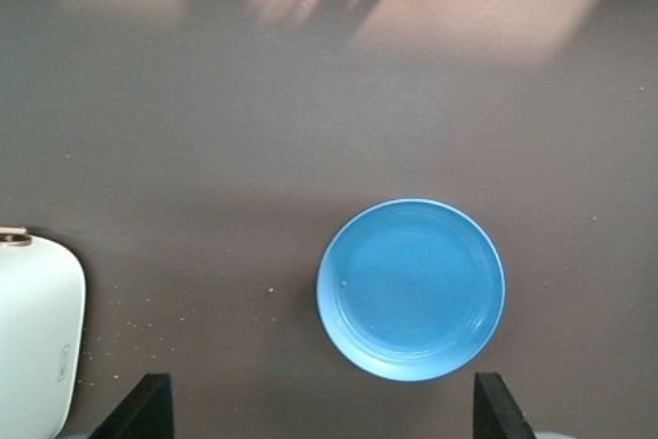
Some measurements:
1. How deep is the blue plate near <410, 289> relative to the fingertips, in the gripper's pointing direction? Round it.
39 cm
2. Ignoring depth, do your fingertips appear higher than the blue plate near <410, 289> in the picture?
No
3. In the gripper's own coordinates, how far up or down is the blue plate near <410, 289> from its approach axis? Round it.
8 cm down
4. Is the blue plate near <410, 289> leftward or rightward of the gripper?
Right
